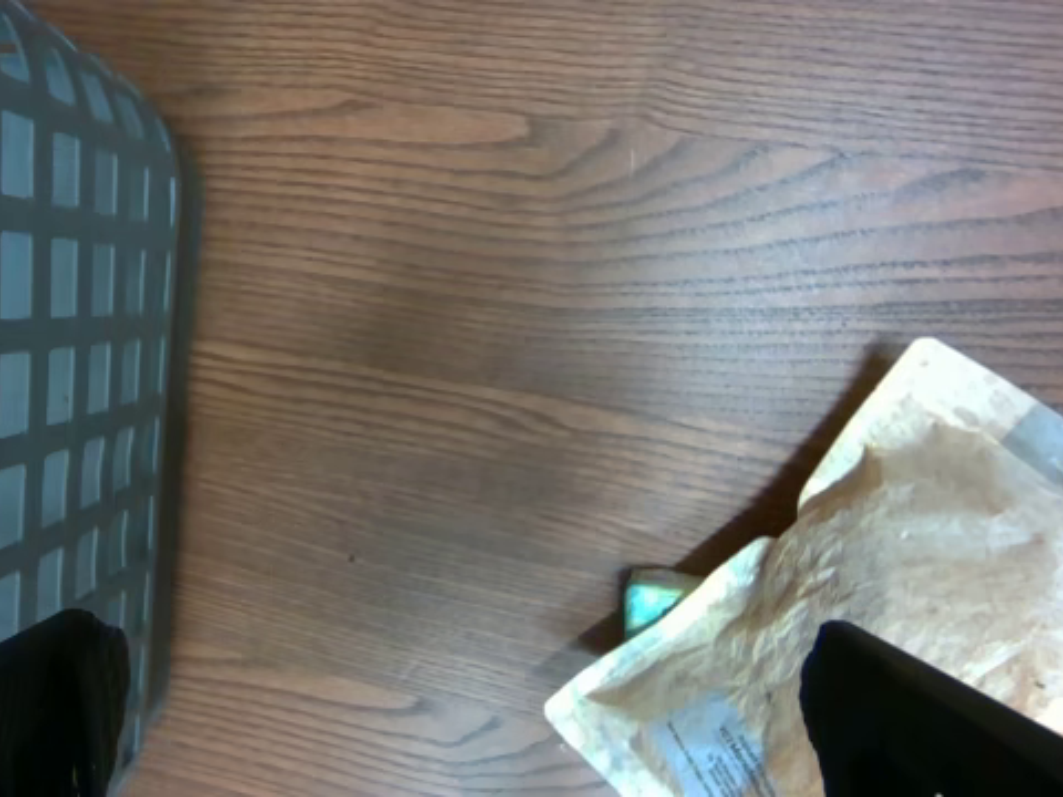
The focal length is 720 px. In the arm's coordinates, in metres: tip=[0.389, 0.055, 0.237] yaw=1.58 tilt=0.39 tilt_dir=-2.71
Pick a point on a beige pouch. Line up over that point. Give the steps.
Beige pouch: at (968, 543)
Going straight down, the gripper lands at: (544, 423)
Gap right in the image ≈ 0.145 m
Gap up in the image ≈ -0.026 m
Image right, in the arm's axes = (cos(yaw), sin(yaw)) = (cos(1.58), sin(1.58)) = (-0.009, 1.000)
Image up, in the arm's axes = (-sin(yaw), cos(yaw)) = (-1.000, -0.009)
Move = gap right × image right + gap up × image up = 0.145 × (-0.009, 1.000) + (-0.026) × (-1.000, -0.009) = (0.025, 0.145) m
New position = tip + move = (0.389, 0.055) + (0.025, 0.145) = (0.414, 0.200) m
Length of the move = √(0.025² + 0.145²) = 0.147 m
Lined up before moving (within 0.02 m)? 0.147 ≥ 0.02, so no
